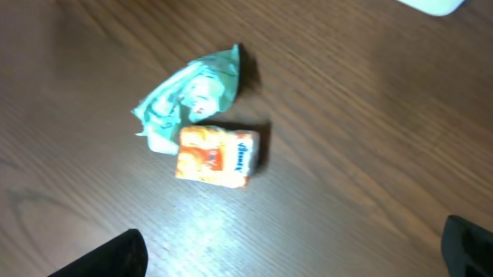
1. Check: the packet at (x=218, y=151) lies to the left of the end effector?
Yes
2. How far past the fingertips, in the pointing direction, is the packet at (x=218, y=151) in cm? Round it.
17 centimeters in the pointing direction.
